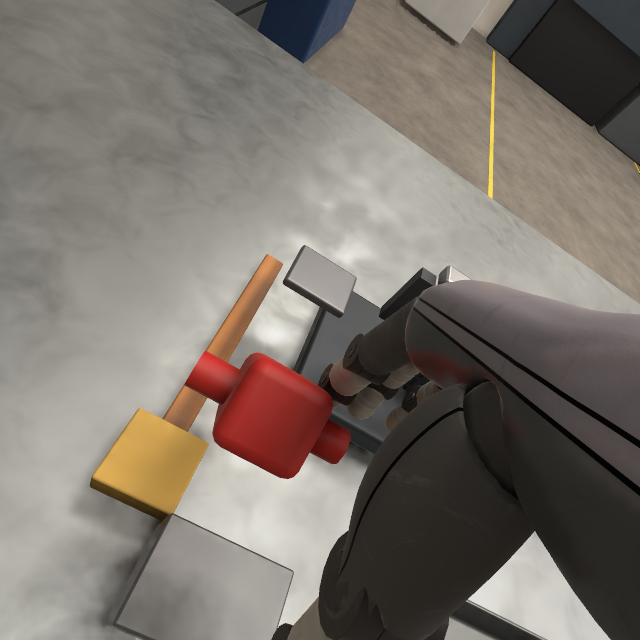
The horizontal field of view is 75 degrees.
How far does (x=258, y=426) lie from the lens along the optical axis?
0.148m

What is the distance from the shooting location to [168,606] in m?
0.233

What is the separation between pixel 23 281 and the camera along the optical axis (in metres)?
0.341

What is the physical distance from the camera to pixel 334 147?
684 millimetres

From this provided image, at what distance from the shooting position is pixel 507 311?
0.084 meters

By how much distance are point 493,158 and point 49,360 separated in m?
3.886

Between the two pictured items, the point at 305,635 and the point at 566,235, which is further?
the point at 566,235

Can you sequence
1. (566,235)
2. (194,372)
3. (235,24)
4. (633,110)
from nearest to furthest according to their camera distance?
(194,372)
(235,24)
(566,235)
(633,110)

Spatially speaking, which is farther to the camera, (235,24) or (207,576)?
(235,24)

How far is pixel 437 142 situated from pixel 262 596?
11.146 feet

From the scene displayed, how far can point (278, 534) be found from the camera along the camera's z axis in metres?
0.328

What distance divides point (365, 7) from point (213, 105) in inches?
178.58

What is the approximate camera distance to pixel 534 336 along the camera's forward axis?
7.0 centimetres

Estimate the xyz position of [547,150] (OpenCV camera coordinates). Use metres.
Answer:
(2.409, -1.795, 4.424)

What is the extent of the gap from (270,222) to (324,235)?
3.01 inches

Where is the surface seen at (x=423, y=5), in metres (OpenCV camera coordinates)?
(1.167, -3.546, 4.710)

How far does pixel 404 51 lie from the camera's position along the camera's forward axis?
12.981 feet

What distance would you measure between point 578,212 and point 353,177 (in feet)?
13.062

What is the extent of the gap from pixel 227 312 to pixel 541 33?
7.076 metres

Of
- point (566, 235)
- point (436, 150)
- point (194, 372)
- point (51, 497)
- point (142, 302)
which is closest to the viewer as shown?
point (194, 372)

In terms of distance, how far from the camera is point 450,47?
4.826 metres

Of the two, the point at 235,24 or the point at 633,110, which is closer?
the point at 235,24

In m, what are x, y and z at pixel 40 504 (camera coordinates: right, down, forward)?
(-0.181, 0.120, 0.271)
